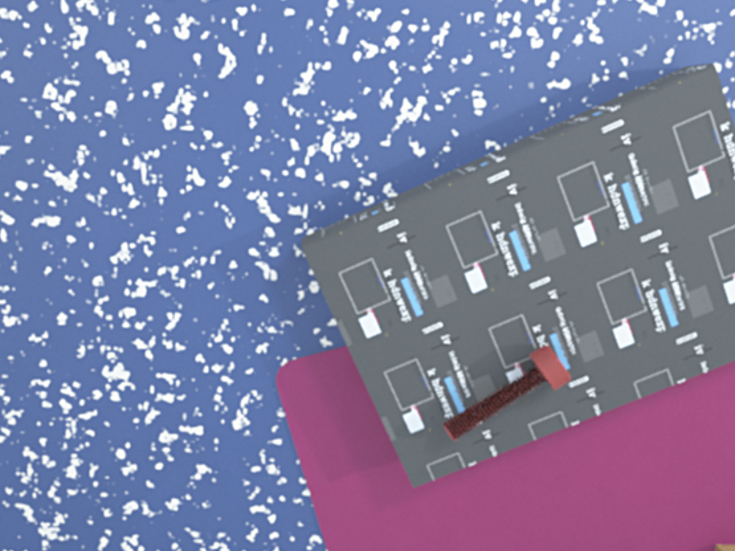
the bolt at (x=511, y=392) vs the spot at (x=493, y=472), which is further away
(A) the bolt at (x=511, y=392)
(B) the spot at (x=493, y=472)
(B)

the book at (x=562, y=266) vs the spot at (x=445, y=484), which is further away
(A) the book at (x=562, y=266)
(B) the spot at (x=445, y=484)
(B)

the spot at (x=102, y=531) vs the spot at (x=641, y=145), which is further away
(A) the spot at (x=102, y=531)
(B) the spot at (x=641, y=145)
(A)

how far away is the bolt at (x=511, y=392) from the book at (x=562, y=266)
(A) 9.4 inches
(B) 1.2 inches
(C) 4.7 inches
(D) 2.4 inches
(D)

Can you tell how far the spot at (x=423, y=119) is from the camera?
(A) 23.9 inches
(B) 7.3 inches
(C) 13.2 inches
(C)

